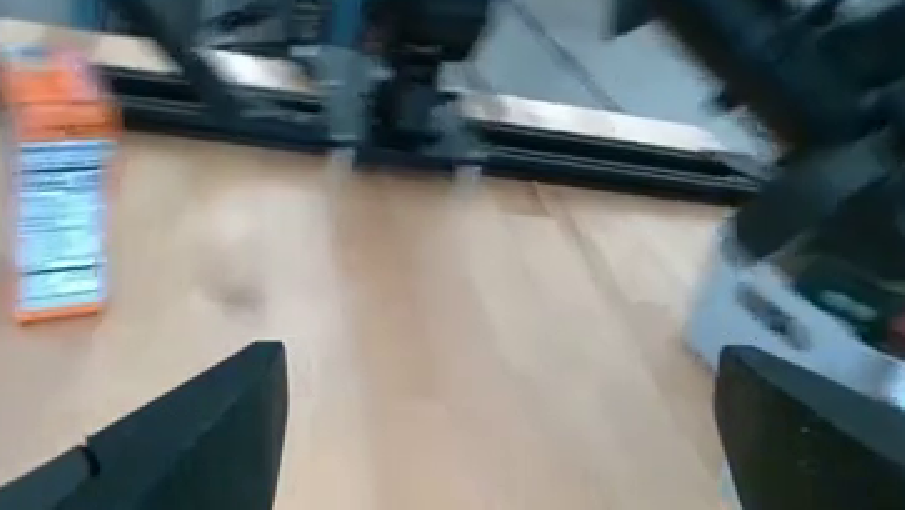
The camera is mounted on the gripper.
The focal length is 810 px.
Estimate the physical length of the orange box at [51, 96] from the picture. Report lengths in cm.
13.6 cm

